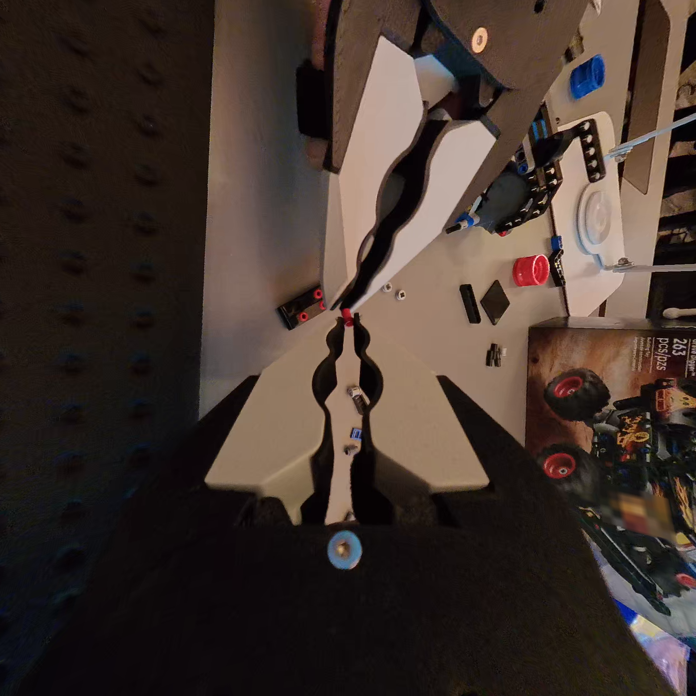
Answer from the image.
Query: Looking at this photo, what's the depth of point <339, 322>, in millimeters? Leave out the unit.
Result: 126
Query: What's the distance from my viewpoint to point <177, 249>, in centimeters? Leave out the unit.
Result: 14.3
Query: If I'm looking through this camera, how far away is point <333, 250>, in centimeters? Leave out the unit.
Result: 13.2
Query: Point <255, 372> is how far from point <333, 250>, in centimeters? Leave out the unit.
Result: 9.4
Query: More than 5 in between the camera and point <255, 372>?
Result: yes
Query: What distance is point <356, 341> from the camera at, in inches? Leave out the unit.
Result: 5.1
